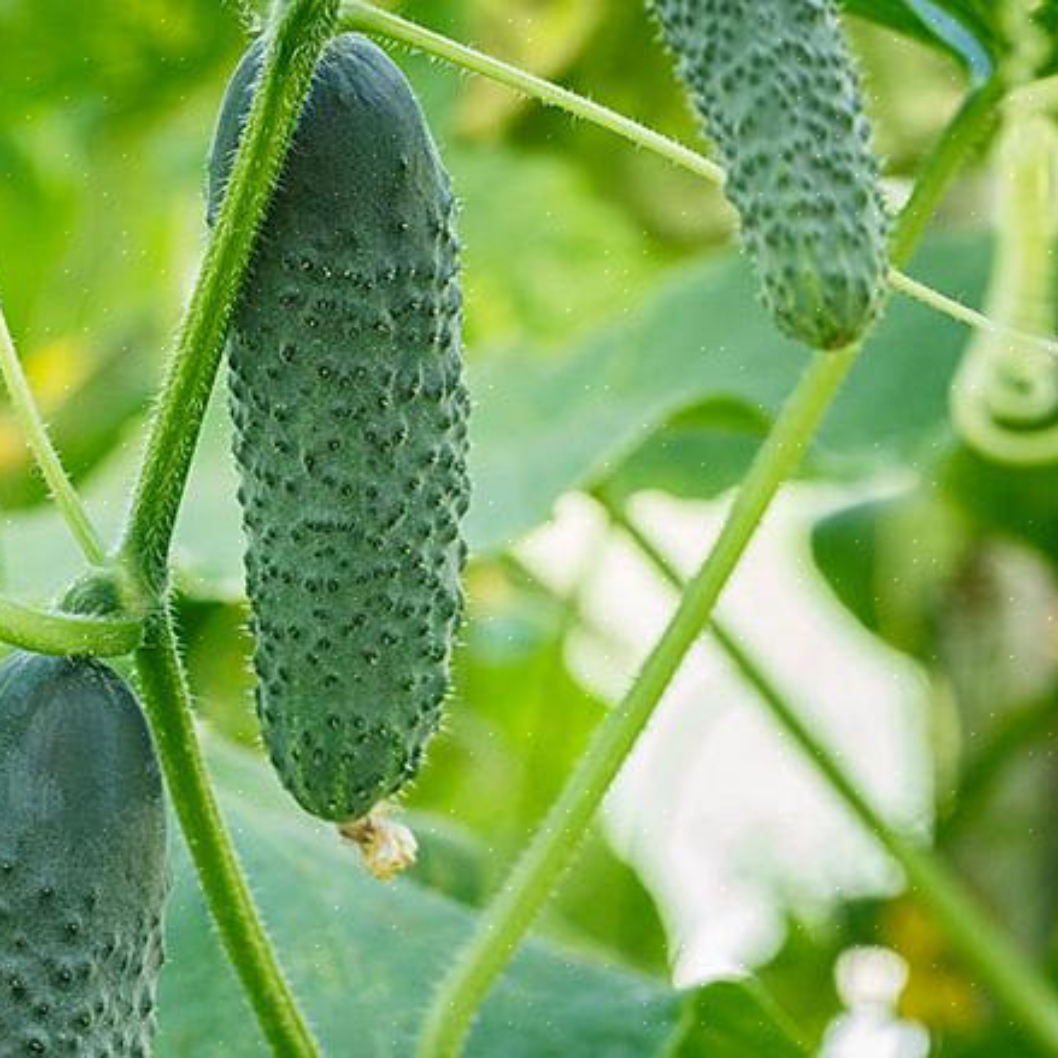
[request] What width must the gripper clear to close on the hanging cucumber at (353,432)? Measure in mm.
[reply] Probably around 32 mm.
[request] Need to know how long the hanging cucumber at (353,432) is before moving on. Measure in mm.
[reply] About 110 mm.
